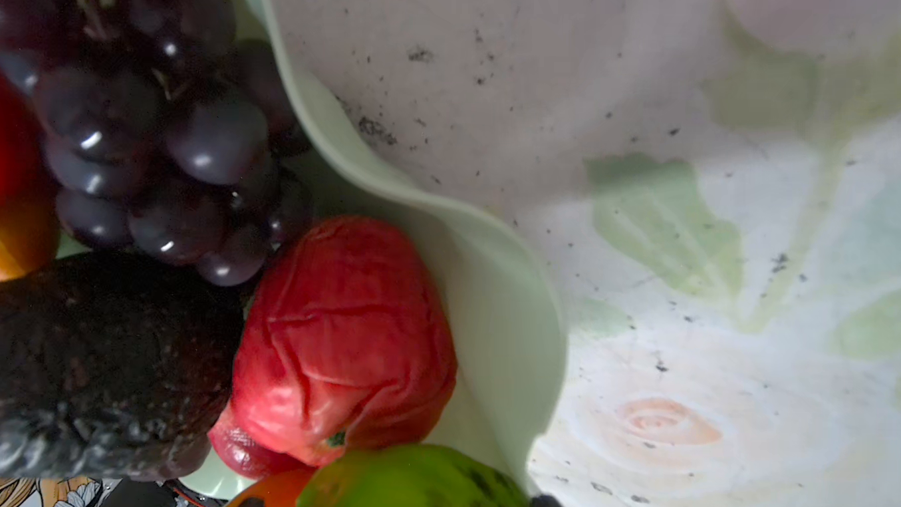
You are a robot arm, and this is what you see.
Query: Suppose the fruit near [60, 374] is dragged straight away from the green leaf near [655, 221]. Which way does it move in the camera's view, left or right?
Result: left
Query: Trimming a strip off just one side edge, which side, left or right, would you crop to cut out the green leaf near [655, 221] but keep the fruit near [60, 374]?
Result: right
